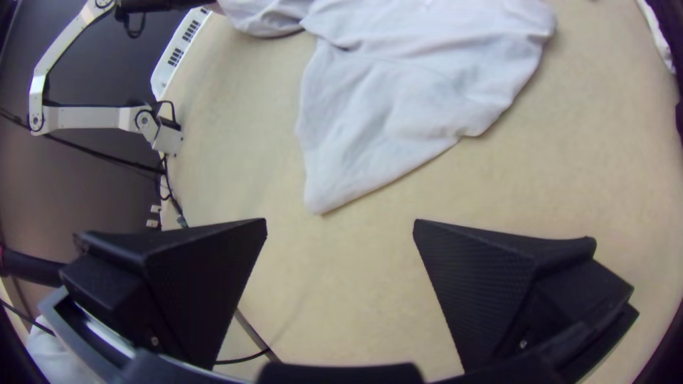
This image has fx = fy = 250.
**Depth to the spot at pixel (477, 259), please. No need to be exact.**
Somewhere near 6 centimetres.

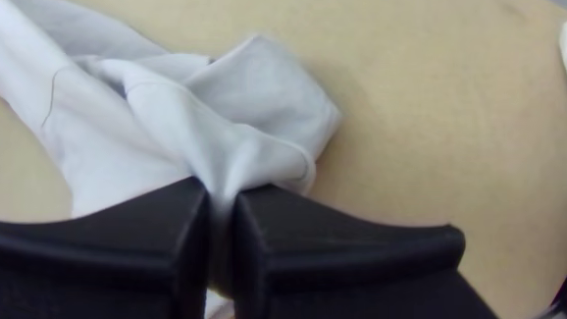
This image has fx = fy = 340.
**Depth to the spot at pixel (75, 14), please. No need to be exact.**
Somewhere near 28 centimetres.

